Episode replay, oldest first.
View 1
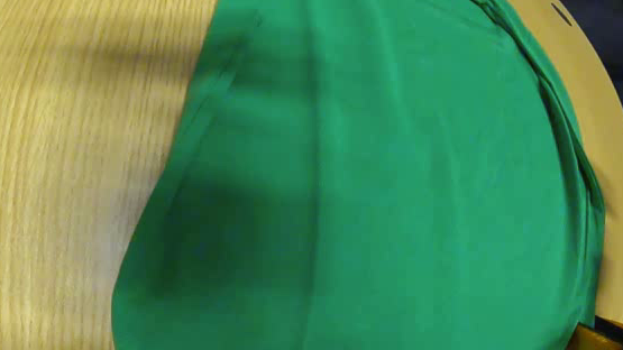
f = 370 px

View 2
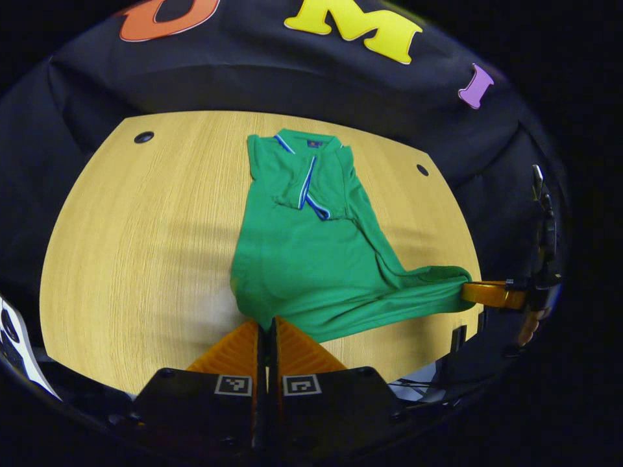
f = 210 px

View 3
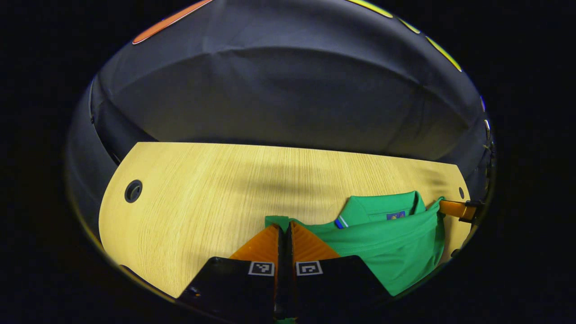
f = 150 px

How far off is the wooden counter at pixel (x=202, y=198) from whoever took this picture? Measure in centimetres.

16.1 centimetres

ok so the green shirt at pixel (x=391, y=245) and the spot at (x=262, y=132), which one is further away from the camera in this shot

the spot at (x=262, y=132)

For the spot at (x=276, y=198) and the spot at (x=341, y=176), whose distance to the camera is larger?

the spot at (x=341, y=176)

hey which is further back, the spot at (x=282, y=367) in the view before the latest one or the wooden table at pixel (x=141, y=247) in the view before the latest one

the wooden table at pixel (x=141, y=247) in the view before the latest one

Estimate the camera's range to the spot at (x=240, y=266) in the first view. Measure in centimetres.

13.6 centimetres

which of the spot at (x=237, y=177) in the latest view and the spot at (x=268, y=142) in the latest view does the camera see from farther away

the spot at (x=268, y=142) in the latest view

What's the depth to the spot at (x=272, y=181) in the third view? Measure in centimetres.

18.6 centimetres

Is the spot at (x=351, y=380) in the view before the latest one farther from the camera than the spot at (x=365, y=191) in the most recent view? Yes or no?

no

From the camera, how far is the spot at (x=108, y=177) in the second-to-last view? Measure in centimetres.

23.9 centimetres

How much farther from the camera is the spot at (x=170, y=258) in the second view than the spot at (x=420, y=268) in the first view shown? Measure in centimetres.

7.2 centimetres

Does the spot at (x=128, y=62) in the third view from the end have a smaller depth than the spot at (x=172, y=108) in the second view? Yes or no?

yes

